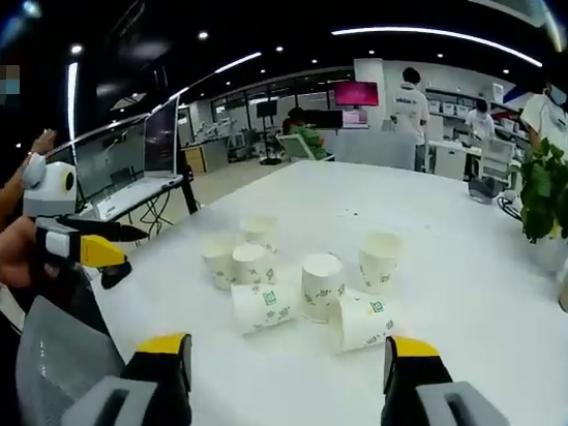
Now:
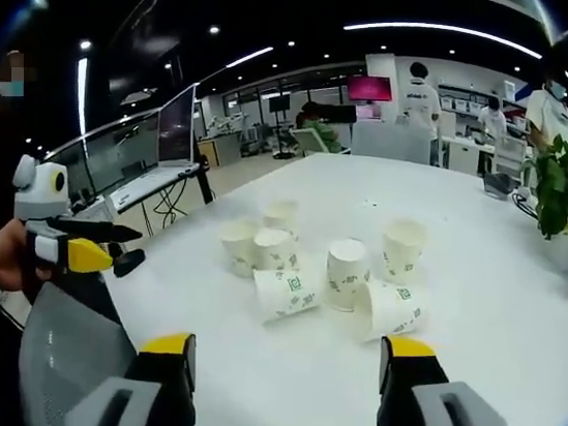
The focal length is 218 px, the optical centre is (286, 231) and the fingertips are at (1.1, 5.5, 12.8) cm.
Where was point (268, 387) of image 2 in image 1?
[247, 395]
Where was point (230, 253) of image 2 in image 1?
[209, 268]
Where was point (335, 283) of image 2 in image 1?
[309, 297]
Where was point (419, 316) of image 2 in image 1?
[392, 328]
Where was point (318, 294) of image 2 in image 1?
[293, 307]
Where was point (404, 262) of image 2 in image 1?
[379, 274]
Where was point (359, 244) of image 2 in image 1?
[334, 258]
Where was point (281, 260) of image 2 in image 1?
[258, 274]
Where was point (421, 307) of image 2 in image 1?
[394, 319]
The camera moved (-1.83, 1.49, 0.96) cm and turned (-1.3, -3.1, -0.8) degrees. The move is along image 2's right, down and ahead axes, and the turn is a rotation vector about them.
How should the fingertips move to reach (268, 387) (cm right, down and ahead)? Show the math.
Same point in image 1: (247, 395)
Lens distortion: too large to triangulate
Depth: about 19.8 cm
Right of the camera: about -2.0 cm
Down from the camera: about 17.4 cm
From the fingertips = (right, down, depth) - fingertips = (-2.0, 17.4, 19.8) - (1.1, 5.5, 12.8) = (-3.1, 11.9, 7.0) cm
Would the fingertips close on that exact spot? no
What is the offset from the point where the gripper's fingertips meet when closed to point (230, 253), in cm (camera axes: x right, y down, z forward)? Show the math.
Same point in image 1: (209, 268)
Lens distortion: small
Corrected for the turn = (209, 268) rotated by (1.3, 3.1, 0.8) degrees = (222, 261)
Shift in x = 222 - 230 = -8 px, too small to triangulate
Depth: about 35.0 cm
Right of the camera: about -9.3 cm
Down from the camera: about 3.6 cm
From the fingertips = (right, down, depth) - fingertips = (-9.3, 3.6, 35.0) - (1.1, 5.5, 12.8) = (-10.4, -1.9, 22.2) cm
Would the fingertips close on that exact spot? no
